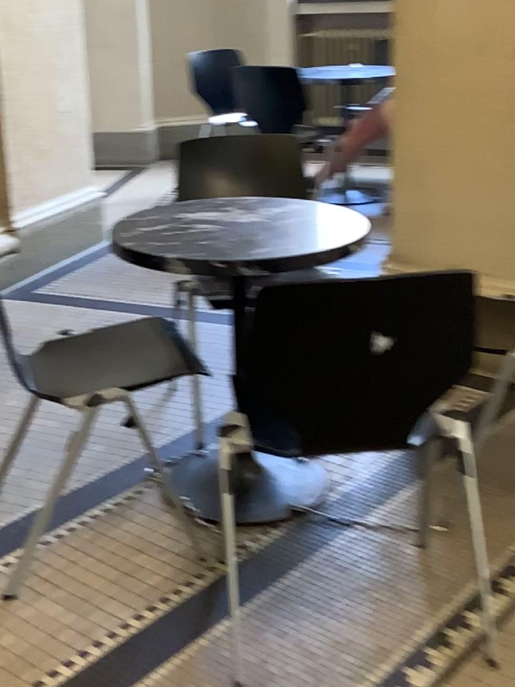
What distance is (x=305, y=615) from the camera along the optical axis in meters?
2.40

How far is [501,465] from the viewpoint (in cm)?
303

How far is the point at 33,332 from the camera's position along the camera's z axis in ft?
13.3

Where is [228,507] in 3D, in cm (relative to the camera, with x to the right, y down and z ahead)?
(-6, 35, 239)

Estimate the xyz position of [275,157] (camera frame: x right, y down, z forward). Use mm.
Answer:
(56, -587, 3427)

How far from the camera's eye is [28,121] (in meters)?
4.81

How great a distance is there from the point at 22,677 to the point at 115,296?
254cm

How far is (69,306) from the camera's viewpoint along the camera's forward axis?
4449 mm

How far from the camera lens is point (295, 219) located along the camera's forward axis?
2.76 m

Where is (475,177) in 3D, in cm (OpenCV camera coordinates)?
(71, -54, 359)

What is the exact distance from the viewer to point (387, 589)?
8.13ft

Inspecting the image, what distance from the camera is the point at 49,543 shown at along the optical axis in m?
2.64

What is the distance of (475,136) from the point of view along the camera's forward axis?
3.54 m
